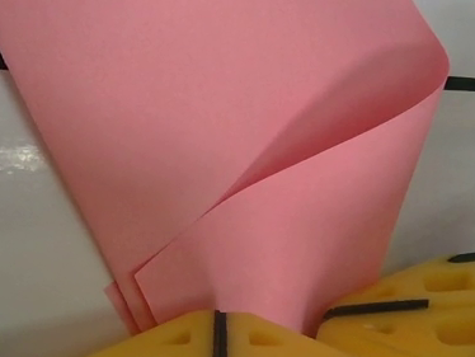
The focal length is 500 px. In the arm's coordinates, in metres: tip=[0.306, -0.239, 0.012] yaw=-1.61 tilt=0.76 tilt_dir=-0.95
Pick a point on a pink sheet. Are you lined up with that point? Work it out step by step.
Pink sheet: pixel (225, 60)
Spot straight below the gripper: (209, 330)
Error right in the picture ~ 0.002 m
Error up in the picture ~ 0.051 m
Picture right, in the arm's axes = (cos(yaw), sin(yaw)) = (cos(-1.61), sin(-1.61)) = (-0.039, -0.999)
Picture up, in the arm's axes = (-sin(yaw), cos(yaw)) = (0.999, -0.039)
Move = error right * picture right + error up * picture up = 0.002 * (-0.039, -0.999) + 0.051 * (0.999, -0.039) = (0.051, -0.004) m
Target = tip + move = (0.306, -0.239) + (0.051, -0.004) = (0.357, -0.243) m
Length of the move = sqrt(0.051**2 + (-0.004)**2) = 0.051 m
Lined up (within 0.02 m)? 0.051 >= 0.02, so no
